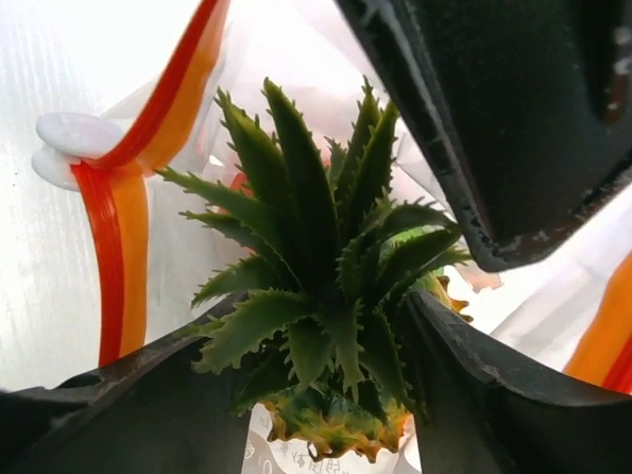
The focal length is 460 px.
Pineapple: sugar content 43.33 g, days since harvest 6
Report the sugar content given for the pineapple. The pineapple's sugar content is given as 43.33 g.
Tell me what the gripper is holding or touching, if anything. The gripper's fingers are around a pineapple with a leafy green crown.
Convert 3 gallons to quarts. 3 gallons is equal to 12 quarts.
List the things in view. Pineapple, black gripper, white plastic bag, orange-and-red straps
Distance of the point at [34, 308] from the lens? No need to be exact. about 25 centimetres
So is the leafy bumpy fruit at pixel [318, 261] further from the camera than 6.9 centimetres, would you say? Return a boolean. true
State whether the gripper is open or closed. Partly open, around a fruit
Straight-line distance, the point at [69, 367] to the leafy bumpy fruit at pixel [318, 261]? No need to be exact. about 20 centimetres
